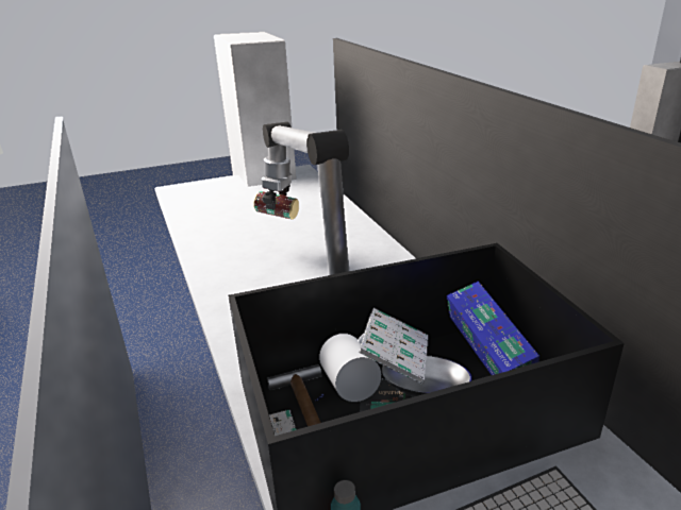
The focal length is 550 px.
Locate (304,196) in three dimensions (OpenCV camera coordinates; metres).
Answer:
(-0.133, -0.223, 2.104)

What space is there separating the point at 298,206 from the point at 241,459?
1018 mm

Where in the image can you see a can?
[282, 206]

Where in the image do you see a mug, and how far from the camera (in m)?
[349, 368], 0.972 m

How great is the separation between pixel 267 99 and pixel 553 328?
142.7 centimetres

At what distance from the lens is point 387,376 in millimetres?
1004

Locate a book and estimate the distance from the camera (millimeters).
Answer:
(395, 345), 1001 millimeters

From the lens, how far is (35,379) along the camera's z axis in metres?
0.762

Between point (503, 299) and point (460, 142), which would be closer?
point (503, 299)

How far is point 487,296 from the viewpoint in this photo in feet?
3.555

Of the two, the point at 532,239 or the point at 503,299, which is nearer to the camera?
the point at 503,299

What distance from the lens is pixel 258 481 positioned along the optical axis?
3.163 ft

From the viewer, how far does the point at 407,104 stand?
5.829 feet

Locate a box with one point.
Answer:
[490, 330]

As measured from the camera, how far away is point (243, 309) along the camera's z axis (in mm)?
1100

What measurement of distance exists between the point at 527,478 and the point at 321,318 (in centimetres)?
49.8

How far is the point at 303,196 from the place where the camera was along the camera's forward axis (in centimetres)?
210.5

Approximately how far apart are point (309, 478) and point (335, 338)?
0.307 meters

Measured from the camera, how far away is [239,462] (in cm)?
205.9

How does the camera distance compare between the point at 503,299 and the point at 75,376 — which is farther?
the point at 503,299

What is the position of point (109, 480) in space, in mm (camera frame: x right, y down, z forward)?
(-461, 452, 1147)
